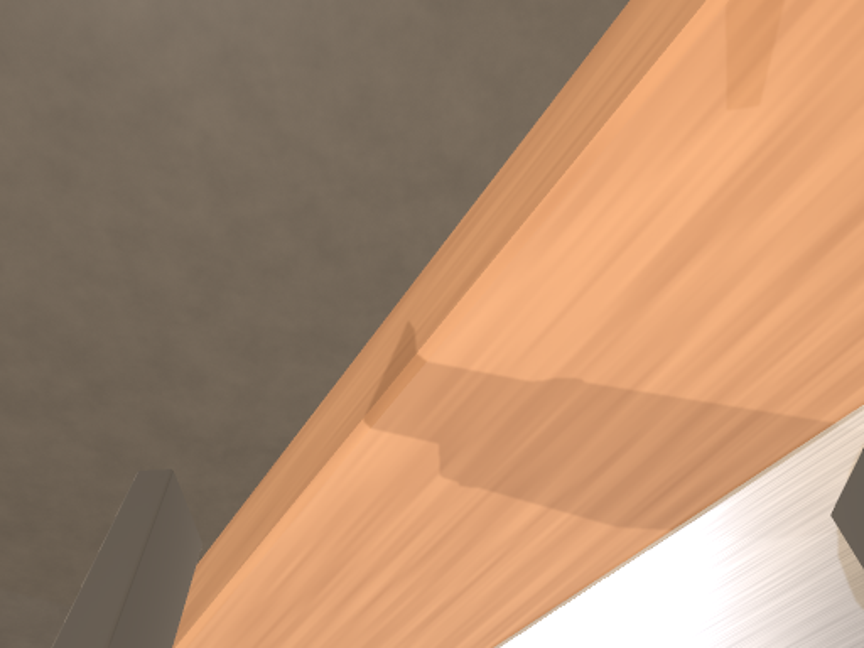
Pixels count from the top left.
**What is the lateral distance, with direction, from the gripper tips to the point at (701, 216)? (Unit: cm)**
right by 3.7cm

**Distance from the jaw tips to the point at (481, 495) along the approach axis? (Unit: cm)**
around 3.8cm

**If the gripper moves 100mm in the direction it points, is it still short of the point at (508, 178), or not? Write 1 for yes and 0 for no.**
0

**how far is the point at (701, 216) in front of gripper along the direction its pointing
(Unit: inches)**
around 1.7in

